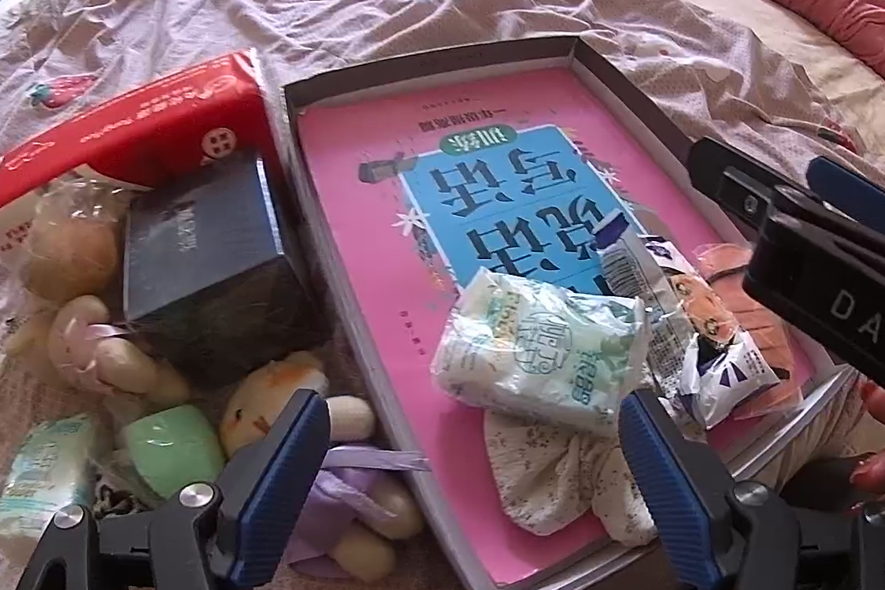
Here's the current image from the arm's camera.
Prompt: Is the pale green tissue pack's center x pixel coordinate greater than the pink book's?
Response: yes

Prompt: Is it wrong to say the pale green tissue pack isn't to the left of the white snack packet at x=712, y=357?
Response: yes

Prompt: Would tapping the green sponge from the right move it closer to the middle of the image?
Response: no

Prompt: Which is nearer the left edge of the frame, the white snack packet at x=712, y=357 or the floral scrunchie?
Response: the floral scrunchie

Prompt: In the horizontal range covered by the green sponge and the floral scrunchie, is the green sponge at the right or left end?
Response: left

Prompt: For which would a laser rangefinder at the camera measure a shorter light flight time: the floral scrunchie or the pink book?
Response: the floral scrunchie

